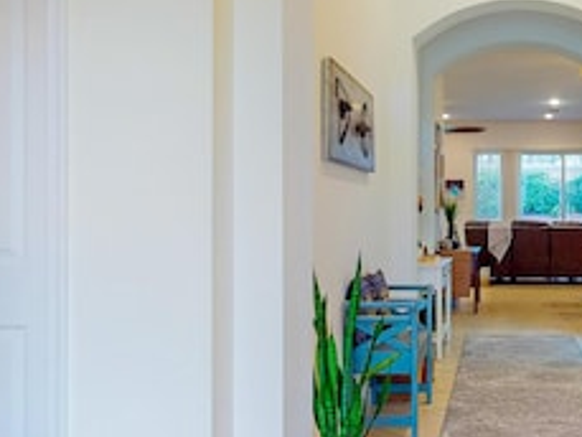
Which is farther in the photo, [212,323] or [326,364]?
[326,364]

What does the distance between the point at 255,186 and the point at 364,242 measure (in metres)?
2.03

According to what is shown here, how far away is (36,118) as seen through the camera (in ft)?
7.61

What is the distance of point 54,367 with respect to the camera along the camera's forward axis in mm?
2193

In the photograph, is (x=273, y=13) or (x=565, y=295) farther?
(x=565, y=295)

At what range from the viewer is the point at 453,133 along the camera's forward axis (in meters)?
13.4

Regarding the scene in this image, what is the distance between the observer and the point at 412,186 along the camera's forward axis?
16.8 feet

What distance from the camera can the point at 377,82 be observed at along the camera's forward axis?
14.9 feet

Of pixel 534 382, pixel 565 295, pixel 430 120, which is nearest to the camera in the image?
pixel 534 382

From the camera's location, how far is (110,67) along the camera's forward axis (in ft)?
6.87

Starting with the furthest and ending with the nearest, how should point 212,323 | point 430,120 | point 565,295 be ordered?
point 565,295 > point 430,120 > point 212,323

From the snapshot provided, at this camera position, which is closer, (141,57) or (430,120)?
(141,57)

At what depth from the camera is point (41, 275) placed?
2313mm

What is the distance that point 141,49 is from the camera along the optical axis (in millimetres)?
2069

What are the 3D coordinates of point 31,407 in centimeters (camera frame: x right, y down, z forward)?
(-66, 51, 233)

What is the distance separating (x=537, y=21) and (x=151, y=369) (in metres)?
4.47

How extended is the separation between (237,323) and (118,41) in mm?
785

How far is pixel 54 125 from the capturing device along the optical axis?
7.16 ft

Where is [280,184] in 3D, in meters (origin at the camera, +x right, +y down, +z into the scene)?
(-0.01, -0.09, 2.15)

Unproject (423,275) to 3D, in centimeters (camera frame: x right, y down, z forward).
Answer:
(92, 40, 528)

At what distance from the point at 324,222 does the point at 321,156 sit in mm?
279

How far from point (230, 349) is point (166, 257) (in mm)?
315

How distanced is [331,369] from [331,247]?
88 cm
